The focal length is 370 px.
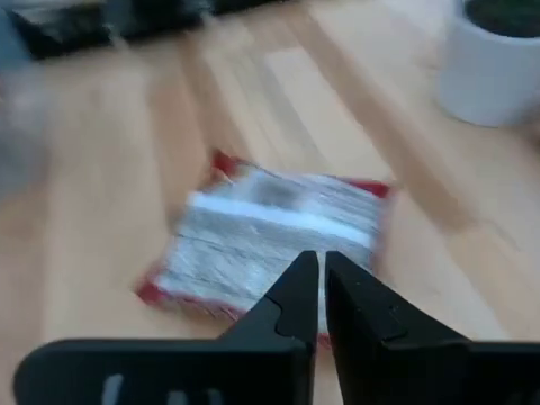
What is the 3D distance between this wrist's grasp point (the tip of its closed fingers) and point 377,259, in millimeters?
142

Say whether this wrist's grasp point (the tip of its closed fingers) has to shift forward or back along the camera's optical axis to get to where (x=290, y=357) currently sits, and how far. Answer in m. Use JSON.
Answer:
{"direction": "back", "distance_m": 0.073}

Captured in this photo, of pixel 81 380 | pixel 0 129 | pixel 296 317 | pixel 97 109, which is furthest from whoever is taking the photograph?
pixel 97 109

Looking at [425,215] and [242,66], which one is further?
[242,66]

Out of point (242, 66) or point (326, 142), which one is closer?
point (326, 142)

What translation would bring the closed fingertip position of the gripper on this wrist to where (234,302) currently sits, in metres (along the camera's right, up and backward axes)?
(-0.036, -0.036, -0.096)

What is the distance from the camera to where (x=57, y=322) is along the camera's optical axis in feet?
0.786

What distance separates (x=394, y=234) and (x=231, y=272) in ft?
0.379

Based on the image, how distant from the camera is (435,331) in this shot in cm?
6.0

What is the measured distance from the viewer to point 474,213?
0.250m

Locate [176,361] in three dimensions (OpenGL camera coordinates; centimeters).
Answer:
(-0.9, -1.5, -3.4)

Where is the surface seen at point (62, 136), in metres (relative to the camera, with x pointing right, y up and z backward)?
(-0.202, 0.064, -0.365)

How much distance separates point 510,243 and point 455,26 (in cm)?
17.6

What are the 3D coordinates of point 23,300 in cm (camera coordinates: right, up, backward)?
(-16.6, -6.7, -25.3)

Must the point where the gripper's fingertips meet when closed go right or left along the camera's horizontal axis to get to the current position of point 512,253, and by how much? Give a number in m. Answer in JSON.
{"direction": "right", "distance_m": 0.141}

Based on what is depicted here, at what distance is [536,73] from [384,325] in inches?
11.81

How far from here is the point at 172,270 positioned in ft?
0.723

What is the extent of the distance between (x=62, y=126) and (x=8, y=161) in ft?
0.247

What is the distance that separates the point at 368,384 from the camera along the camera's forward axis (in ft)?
0.214

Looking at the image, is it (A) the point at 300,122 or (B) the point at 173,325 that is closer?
(B) the point at 173,325

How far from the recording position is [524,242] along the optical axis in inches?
9.08

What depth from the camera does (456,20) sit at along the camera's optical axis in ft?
0.918

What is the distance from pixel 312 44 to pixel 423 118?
0.567 ft

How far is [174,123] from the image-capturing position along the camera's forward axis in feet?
1.172

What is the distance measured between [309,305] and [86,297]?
225 millimetres

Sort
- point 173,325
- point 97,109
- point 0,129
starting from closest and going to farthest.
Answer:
point 173,325, point 0,129, point 97,109

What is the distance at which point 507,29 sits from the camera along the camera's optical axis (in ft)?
0.888
